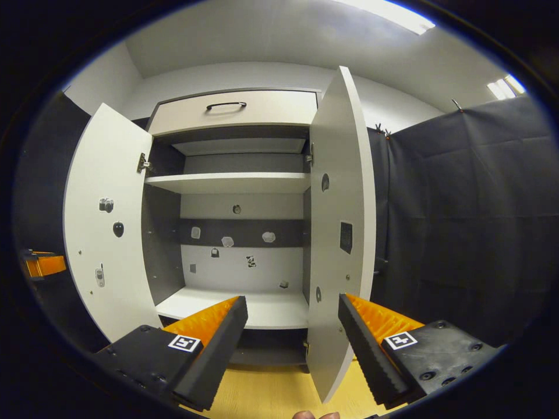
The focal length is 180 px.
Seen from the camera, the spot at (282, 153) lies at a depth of 63 cm.
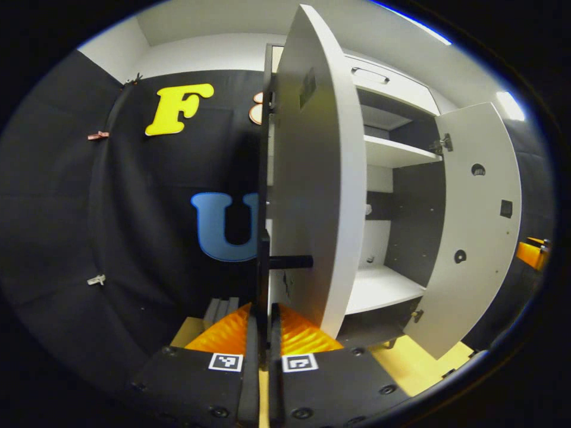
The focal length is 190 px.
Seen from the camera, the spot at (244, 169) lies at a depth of 43 cm.
